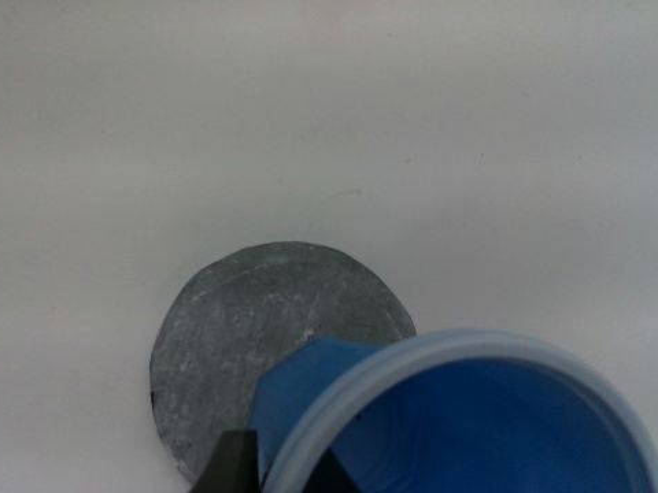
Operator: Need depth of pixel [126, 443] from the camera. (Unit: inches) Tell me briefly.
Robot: Somewhere near 8 in.
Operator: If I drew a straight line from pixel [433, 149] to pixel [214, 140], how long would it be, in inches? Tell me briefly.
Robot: I'd say 3 in.
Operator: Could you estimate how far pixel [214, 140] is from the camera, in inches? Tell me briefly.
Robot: Maybe 8 in.
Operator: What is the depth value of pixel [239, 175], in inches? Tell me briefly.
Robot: 8 in, roughly.
